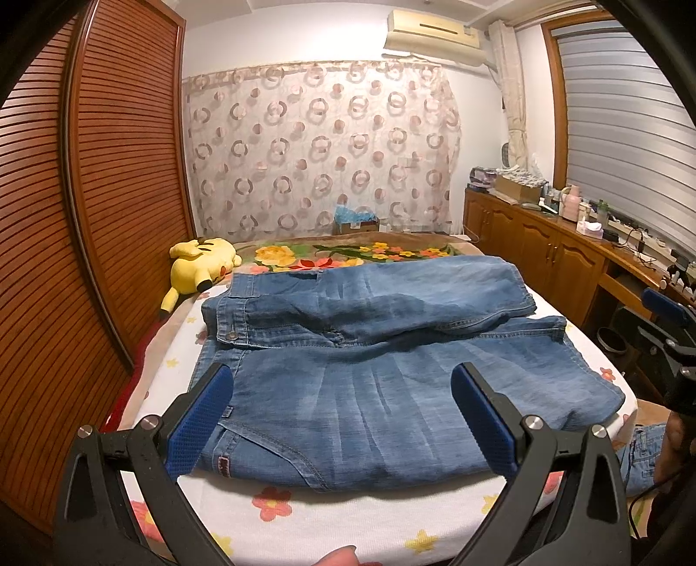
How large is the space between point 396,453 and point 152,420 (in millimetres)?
188

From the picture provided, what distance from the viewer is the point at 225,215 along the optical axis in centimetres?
200.2

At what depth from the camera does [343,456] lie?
0.188 m

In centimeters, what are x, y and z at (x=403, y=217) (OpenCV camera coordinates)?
(52.0, -62.1, 212.4)

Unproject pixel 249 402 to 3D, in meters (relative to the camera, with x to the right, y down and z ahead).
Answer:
(-0.094, 0.112, 0.248)

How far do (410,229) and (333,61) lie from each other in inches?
60.55

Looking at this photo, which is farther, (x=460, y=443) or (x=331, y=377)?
(x=331, y=377)

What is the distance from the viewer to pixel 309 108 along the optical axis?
167.3cm

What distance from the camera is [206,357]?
0.322 meters

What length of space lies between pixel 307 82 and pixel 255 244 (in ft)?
4.409

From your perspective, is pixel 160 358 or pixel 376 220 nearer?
pixel 160 358

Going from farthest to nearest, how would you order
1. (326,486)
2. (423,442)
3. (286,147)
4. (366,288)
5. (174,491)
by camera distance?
1. (286,147)
2. (366,288)
3. (423,442)
4. (326,486)
5. (174,491)

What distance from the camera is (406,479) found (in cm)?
16.9

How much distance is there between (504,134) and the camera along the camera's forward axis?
5.719 feet

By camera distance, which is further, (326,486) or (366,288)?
(366,288)

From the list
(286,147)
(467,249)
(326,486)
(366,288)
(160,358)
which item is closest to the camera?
(326,486)

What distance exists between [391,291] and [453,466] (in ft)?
0.893

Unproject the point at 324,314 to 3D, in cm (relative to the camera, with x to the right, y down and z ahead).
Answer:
(-2.1, 2.8, 34.9)

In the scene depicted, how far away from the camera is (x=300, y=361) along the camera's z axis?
301 mm

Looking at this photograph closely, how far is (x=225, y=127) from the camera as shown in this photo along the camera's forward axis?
1.656 metres

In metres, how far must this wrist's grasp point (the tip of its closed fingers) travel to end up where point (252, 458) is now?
0.136

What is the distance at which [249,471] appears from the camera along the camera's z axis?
173 millimetres

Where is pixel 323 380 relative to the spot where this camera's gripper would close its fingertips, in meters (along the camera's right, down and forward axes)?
(-0.018, 0.062, 0.155)

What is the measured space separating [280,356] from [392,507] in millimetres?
204

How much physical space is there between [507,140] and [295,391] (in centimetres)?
249.5

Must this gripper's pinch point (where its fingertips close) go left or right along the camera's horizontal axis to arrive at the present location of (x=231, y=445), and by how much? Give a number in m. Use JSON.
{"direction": "left", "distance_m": 0.097}

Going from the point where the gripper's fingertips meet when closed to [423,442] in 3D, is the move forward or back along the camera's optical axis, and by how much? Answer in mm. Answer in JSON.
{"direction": "forward", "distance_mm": 67}
